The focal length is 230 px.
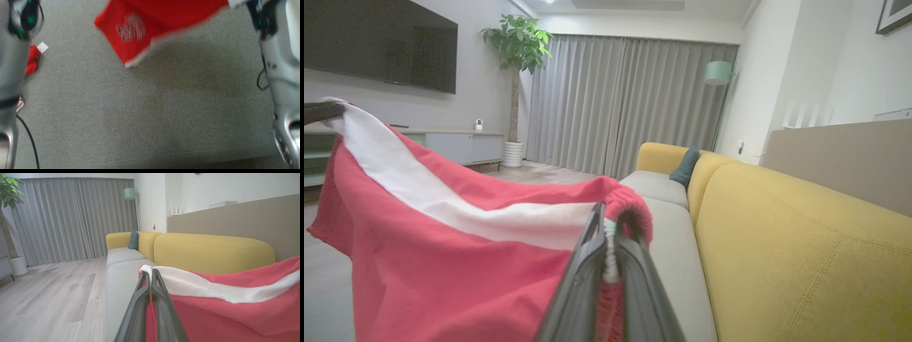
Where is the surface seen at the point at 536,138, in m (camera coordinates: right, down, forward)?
(-1.261, -0.898, 4.097)

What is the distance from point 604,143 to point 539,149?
1.184 m

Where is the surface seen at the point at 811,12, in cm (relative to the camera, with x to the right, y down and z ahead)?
(116.6, -102.4, 126.6)

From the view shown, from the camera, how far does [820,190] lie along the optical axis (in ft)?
1.736

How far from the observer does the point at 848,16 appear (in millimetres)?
1215

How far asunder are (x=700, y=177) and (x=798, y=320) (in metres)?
1.347

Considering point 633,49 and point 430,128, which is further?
point 633,49

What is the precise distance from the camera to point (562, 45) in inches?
144.59

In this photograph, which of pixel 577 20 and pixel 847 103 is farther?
pixel 577 20

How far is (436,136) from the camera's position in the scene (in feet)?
7.022

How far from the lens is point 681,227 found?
1.099m

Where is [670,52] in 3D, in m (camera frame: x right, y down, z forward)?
(0.888, -1.953, 3.298)

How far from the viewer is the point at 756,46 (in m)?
2.173

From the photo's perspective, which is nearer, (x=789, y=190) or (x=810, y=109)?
(x=789, y=190)

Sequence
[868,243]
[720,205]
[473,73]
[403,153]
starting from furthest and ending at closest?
[473,73] > [720,205] > [868,243] > [403,153]

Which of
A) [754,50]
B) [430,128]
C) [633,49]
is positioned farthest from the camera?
[633,49]

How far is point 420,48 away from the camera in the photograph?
2.087m

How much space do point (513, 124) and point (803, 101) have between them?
3290 mm

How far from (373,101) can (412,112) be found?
0.339 metres

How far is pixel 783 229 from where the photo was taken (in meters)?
0.444

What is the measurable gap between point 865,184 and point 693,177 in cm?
141.1

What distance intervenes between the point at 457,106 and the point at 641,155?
2225mm

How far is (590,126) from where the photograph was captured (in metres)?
3.795
